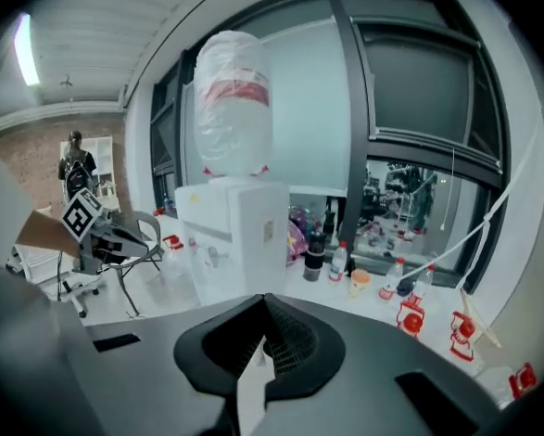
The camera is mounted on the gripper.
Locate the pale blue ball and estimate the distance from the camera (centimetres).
Pale blue ball not visible
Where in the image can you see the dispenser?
(239, 241)
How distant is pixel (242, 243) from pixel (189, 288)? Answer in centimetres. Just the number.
84
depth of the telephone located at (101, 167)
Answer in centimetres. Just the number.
Telephone not visible
